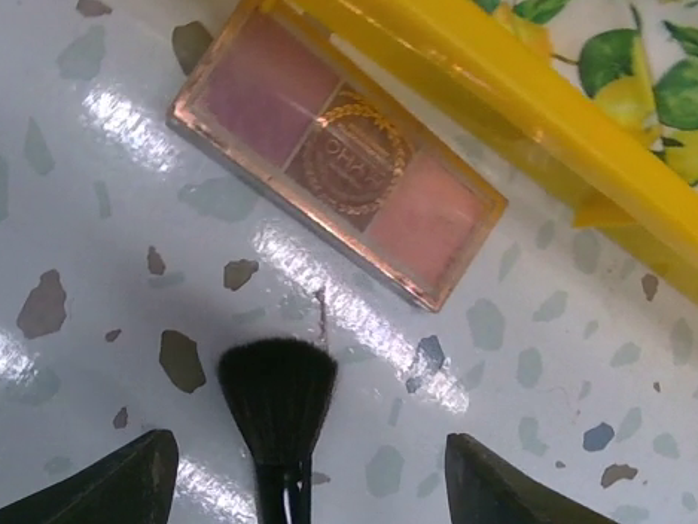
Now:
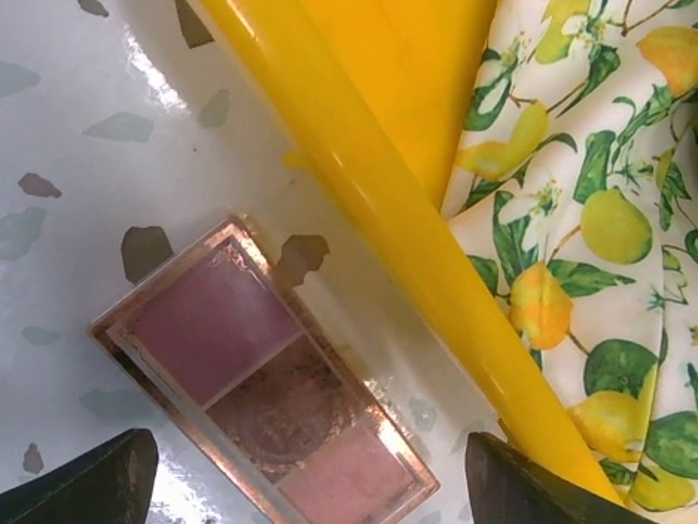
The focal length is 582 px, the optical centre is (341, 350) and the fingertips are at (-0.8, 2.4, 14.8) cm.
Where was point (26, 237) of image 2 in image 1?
[95, 55]
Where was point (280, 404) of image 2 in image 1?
[345, 146]
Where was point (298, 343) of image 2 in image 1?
[343, 90]
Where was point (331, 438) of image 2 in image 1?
[399, 171]
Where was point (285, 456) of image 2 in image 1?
[364, 196]
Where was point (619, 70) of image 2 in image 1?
out of view
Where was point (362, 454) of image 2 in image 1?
[431, 183]
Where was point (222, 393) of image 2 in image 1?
[294, 151]
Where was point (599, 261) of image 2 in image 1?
out of view
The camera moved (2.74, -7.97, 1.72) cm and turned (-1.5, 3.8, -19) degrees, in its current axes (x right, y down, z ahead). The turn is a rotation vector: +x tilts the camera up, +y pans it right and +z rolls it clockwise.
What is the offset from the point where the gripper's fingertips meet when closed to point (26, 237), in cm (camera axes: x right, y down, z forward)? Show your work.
Same point in image 1: (95, 55)
Lens distortion: small
Without the rotation = (95, 55) rotated by (1.5, -3.8, 19) degrees = (163, -45)
Parallax in y = -45 - 237 = -282 px
Pixels from centre = -45 - 350 = -395 px
Depth = (focal length * move down - pixels from centre * move ahead) / parallax = (582 * (-7.97) - (-395) * 1.72) / (-282) = (-4638.54 - (-679.4)) / (-282) = -3959.14 / (-282) = 14.0 cm
Right of the camera = (x - centre x) * depth / focal length = (26 - 341) * 14.0 / 582 = -7.6 cm
Down from the camera = (y - centre y) * depth / focal length = (237 - 350) * 14.0 / 582 = -2.7 cm
From the fingertips = (right, down, depth) - fingertips = (-7.6, -2.7, 14.0) - (-0.8, 2.4, 14.8) = (-6.8, -5.1, -0.8) cm
Between the fingers? no
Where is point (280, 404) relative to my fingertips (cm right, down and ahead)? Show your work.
Same point in image 1: (345, 146)
Lens distortion: small
Without the rotation = (345, 146) rotated by (1.5, -3.8, 19) degrees = (376, 136)
Parallax in y = 136 - 404 = -268 px
Pixels from centre = 136 - 350 = -214 px
Depth = (focal length * move down - pixels from centre * move ahead) / parallax = (582 * (-7.97) - (-214) * 1.72) / (-268) = (-4638.54 - (-368.08)) / (-268) = -4270.46 / (-268) = 15.9 cm
Right of the camera = (x - centre x) * depth / focal length = (280 - 341) * 15.9 / 582 = -1.7 cm
Down from the camera = (y - centre y) * depth / focal length = (404 - 350) * 15.9 / 582 = 1.5 cm
From the fingertips = (right, down, depth) - fingertips = (-1.7, 1.5, 15.9) - (-0.8, 2.4, 14.8) = (-0.9, -0.9, 1.1) cm
Between the fingers? maybe
